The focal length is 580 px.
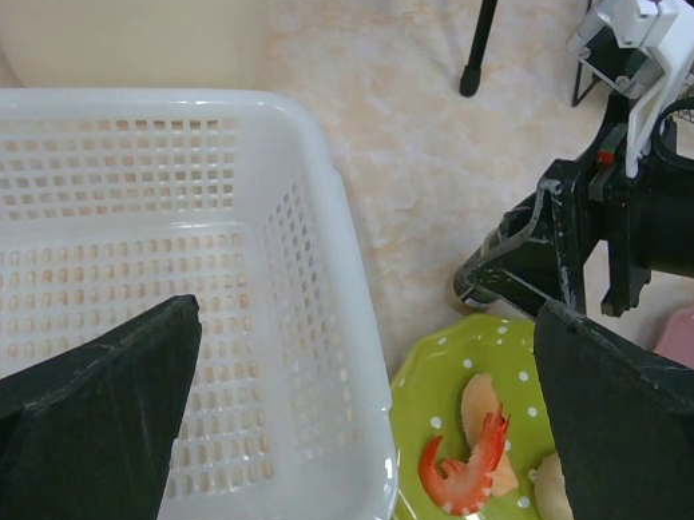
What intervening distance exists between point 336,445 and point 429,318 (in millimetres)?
154

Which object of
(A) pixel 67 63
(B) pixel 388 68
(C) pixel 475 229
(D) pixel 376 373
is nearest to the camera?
(D) pixel 376 373

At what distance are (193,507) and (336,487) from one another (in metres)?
0.097

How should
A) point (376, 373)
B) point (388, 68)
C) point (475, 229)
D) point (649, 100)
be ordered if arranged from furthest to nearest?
1. point (388, 68)
2. point (475, 229)
3. point (376, 373)
4. point (649, 100)

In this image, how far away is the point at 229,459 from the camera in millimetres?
357

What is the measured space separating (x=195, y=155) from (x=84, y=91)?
0.074 metres

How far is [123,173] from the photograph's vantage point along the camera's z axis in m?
0.366

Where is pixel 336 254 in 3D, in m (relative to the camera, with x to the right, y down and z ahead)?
(-0.006, -0.003, 0.320)

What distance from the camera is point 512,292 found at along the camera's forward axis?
0.342 metres

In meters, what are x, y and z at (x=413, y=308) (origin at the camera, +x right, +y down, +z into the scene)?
(0.050, 0.036, 0.435)

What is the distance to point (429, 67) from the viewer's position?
0.547 metres

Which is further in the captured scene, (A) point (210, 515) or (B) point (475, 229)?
(B) point (475, 229)

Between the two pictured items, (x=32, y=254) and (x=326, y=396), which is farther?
(x=32, y=254)

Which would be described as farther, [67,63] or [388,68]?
[388,68]

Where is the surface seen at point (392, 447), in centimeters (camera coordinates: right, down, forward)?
(2.2, 9.0, 28.2)

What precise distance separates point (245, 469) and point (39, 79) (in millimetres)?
296

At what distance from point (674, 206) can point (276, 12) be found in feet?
1.329

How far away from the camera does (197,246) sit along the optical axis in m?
0.412

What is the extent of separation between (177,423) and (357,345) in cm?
16.8

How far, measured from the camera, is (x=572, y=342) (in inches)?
4.76

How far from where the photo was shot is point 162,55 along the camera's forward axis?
377mm

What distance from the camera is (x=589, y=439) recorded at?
4.42 inches

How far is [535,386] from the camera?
0.418m
